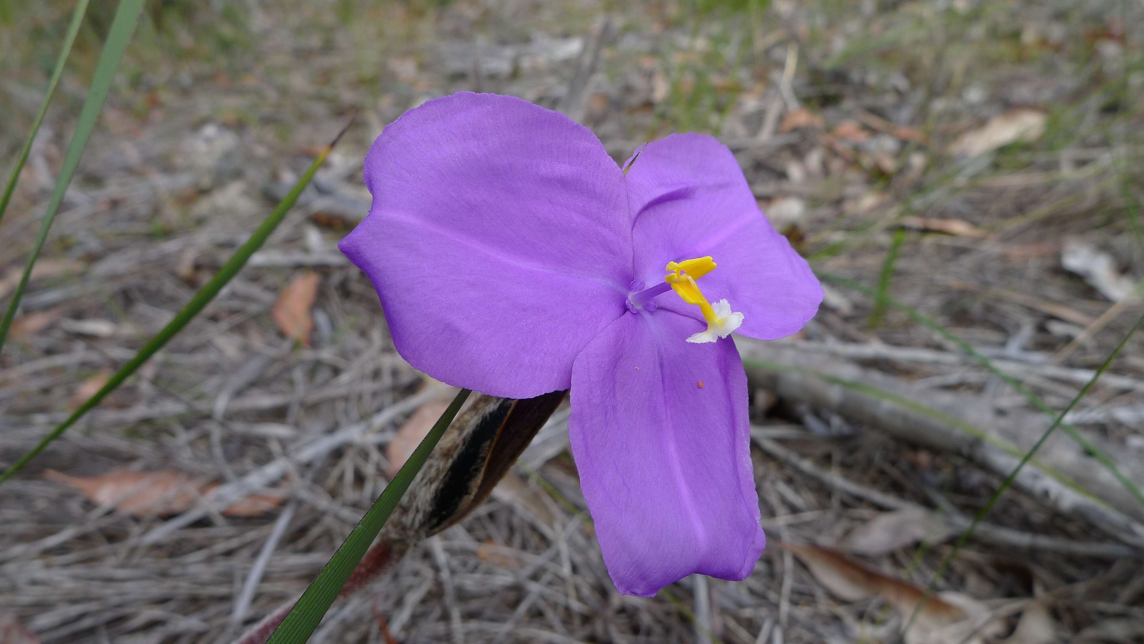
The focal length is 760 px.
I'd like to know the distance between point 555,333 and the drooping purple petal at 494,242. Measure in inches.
around 0.5 inches
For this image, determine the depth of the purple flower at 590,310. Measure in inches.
around 3.5 inches
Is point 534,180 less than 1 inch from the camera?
no
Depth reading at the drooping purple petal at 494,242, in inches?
around 3.3 inches
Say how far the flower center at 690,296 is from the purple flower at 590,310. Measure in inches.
around 0.5 inches
